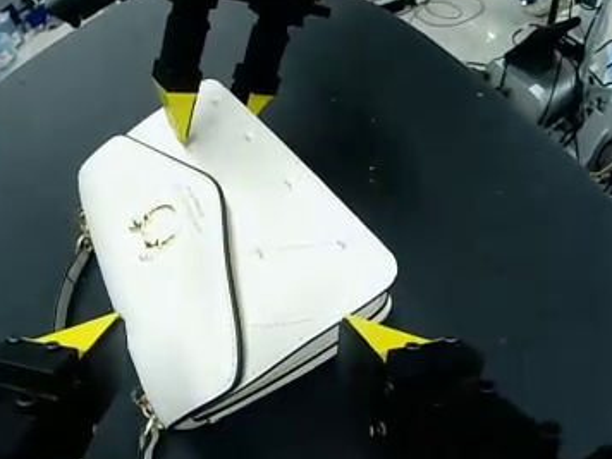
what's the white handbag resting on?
a dark tabletop

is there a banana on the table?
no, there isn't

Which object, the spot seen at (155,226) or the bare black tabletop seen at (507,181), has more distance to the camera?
the bare black tabletop

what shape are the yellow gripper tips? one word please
triangular

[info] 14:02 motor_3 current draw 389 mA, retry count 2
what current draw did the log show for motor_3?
the log showed a current draw of 389 mA.

